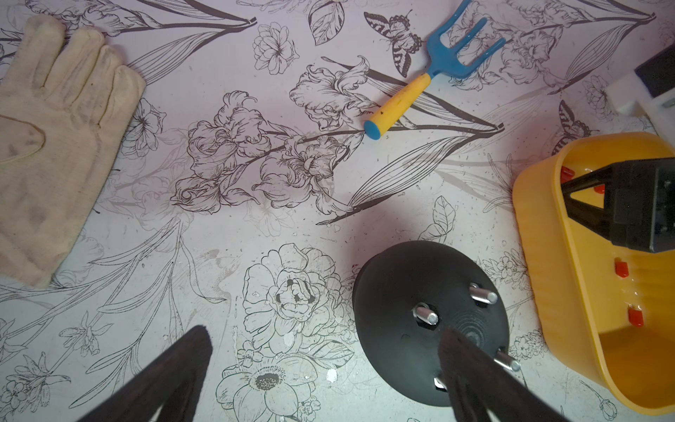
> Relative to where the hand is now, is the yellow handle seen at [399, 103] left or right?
In the photo, the yellow handle seen at [399, 103] is found to the right of the gripper.
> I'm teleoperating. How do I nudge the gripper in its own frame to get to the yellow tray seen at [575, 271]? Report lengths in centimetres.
The TCP reaches the yellow tray seen at [575, 271] after a tool-frame translation of 23.5 centimetres right, 6.3 centimetres down and 11.0 centimetres forward.
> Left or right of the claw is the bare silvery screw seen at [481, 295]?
The lateral correction needed for the bare silvery screw seen at [481, 295] is to the right.
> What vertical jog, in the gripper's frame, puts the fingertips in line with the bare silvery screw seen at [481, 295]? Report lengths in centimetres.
The gripper's vertical error to the bare silvery screw seen at [481, 295], expressed in its own frame, is 2.9 centimetres down.
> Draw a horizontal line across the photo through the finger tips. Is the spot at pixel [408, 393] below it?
Yes.
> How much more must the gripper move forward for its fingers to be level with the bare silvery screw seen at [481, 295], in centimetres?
Along where the gripper points, the separation between its tips and the bare silvery screw seen at [481, 295] is 5.0 centimetres.
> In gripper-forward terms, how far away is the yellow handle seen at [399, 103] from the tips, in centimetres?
The forward distance from the fingertips along the gripper's pointing direction to the yellow handle seen at [399, 103] is 23.3 centimetres.
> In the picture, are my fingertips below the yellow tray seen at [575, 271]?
Yes.
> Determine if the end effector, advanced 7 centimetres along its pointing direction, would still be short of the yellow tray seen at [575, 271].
yes
